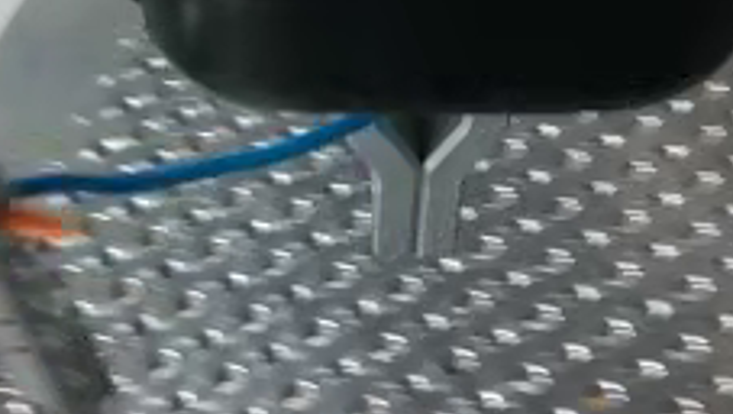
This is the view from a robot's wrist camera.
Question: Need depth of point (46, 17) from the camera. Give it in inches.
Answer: 14 in

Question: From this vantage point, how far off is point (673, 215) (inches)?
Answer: 12 in

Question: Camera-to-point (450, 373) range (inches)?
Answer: 11 in

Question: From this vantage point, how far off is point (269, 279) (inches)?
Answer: 11 in

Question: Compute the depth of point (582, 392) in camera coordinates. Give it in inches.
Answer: 11 in

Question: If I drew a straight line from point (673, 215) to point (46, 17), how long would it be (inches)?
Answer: 9 in

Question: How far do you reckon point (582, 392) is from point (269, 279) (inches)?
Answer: 4 in

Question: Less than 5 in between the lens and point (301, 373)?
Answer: nope

